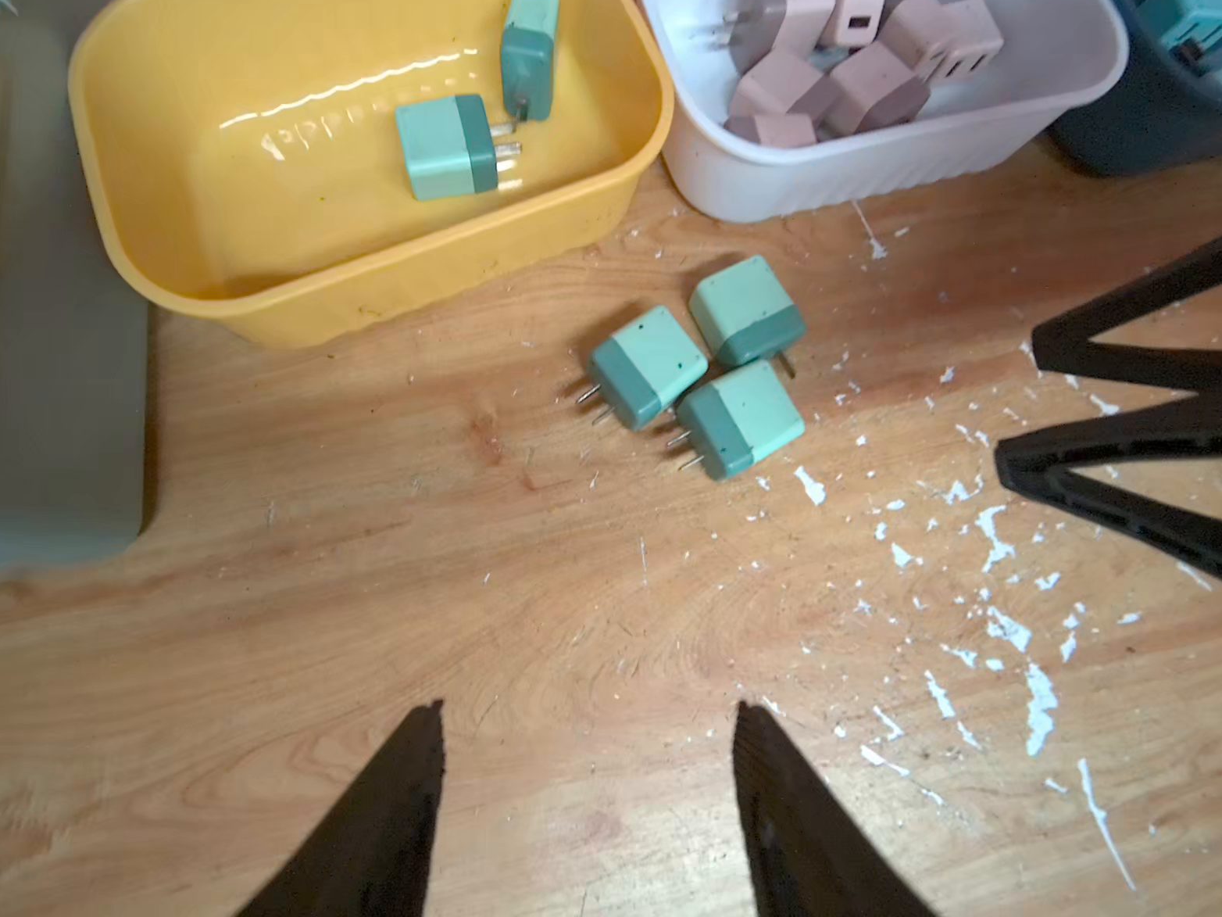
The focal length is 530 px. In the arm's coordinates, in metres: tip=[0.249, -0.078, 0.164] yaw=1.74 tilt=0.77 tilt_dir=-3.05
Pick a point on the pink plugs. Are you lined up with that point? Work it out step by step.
Pink plugs: at (872, 86)
Spot straight below the gripper: (559, 654)
Error right in the image ≈ 0.172 m
Error up in the image ≈ 0.278 m
Image right, in the arm's axes = (cos(yaw), sin(yaw)) = (cos(1.74), sin(1.74)) = (-0.168, 0.986)
Image up, in the arm's axes = (-sin(yaw), cos(yaw)) = (-0.986, -0.168)
Move = error right · image right + error up · image up = 0.172 · (-0.168, 0.986) + 0.278 · (-0.986, -0.168) = (-0.303, 0.123) m
New position = tip + move = (0.249, -0.078) + (-0.303, 0.123) = (-0.054, 0.045) m
Distance to move = √((-0.303)² + 0.123²) = 0.327 m
Lined up (within 0.02 m)? 0.327 ≥ 0.02, so no
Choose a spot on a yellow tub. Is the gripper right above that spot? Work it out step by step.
Yellow tub: at (277, 198)
Spot straight below the gripper: (559, 654)
Error right in the image ≈ -0.153 m
Error up in the image ≈ 0.215 m
Image right, in the arm's axes = (cos(yaw), sin(yaw)) = (cos(1.74), sin(1.74)) = (-0.168, 0.986)
Image up, in the arm's axes = (-sin(yaw), cos(yaw)) = (-0.986, -0.168)
Move = error right · image right + error up · image up = -0.153 · (-0.168, 0.986) + 0.215 · (-0.986, -0.168) = (-0.186, -0.187) m
New position = tip + move = (0.249, -0.078) + (-0.186, -0.187) = (0.063, -0.265) m
Distance to move = √((-0.186)² + (-0.187)²) = 0.264 m
Lined up (within 0.02 m)? 0.264 ≥ 0.02, so no
